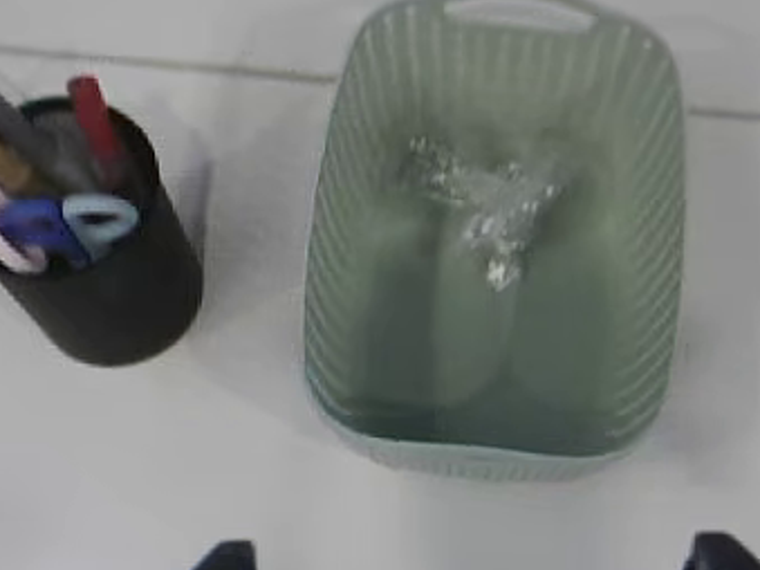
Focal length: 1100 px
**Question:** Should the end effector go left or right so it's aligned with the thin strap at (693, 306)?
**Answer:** No thin strap in view

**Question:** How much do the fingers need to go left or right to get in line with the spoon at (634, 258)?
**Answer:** No spoon in this image

